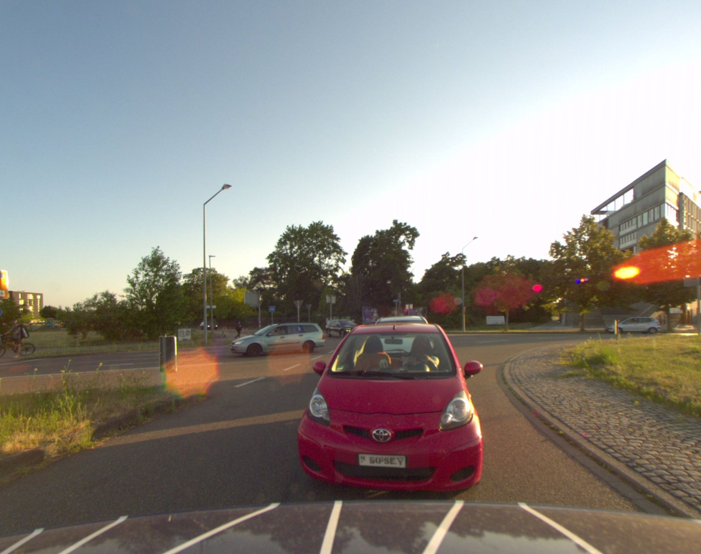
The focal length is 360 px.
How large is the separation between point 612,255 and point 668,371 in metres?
41.5

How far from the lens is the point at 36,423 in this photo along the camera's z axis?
4.92 m

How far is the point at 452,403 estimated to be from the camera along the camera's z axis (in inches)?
122

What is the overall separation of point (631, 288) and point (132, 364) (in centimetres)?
4544

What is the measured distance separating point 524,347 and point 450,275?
2230 inches

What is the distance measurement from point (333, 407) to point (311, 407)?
0.22m

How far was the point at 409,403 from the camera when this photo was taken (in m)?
3.09

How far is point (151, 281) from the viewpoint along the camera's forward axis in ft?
94.8

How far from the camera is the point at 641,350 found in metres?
12.6

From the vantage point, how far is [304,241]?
6408 cm

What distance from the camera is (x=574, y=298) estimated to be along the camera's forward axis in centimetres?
4043

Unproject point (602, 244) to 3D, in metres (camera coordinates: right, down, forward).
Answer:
(27.86, -3.42, 41.65)

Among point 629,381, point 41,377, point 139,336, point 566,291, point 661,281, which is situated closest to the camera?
point 629,381

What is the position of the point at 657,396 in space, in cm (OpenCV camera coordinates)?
(519, 204, 607)

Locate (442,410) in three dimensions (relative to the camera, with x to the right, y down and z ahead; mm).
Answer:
(791, 1150, 2997)

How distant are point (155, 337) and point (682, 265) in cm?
5320

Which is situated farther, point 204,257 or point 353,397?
point 204,257

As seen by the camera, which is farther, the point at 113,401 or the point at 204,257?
the point at 204,257

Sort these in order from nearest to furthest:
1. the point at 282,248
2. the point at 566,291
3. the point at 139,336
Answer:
the point at 139,336, the point at 566,291, the point at 282,248

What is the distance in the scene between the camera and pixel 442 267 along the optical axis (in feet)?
231

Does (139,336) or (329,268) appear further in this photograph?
(329,268)

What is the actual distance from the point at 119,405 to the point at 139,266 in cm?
2637

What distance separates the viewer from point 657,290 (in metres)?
39.4
